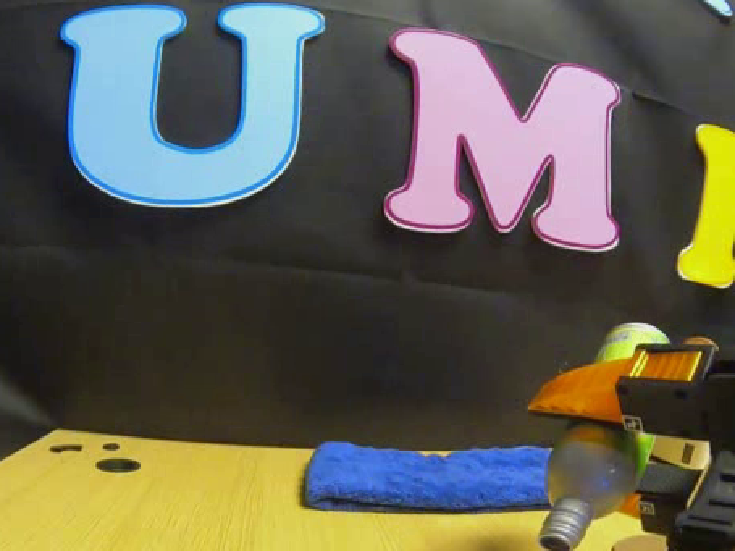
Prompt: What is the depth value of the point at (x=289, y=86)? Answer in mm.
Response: About 628 millimeters

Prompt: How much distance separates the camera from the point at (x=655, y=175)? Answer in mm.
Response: About 771 millimeters

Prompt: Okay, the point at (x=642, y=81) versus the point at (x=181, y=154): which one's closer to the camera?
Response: The point at (x=181, y=154)

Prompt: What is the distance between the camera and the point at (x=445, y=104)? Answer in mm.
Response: About 685 millimeters

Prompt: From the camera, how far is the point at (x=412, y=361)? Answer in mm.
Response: About 705 millimeters

